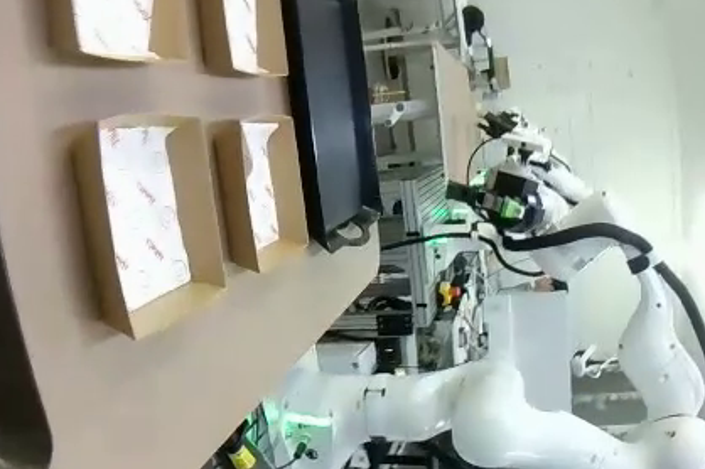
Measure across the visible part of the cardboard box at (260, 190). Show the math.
Real span ≈ 14.9 cm
Edges: (251, 119), (271, 268)
Span in pixels = √((271 − 251)² + (268 − 119)²) = 150 px
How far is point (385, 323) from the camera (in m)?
2.671
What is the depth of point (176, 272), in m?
0.473
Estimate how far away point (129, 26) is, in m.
0.404
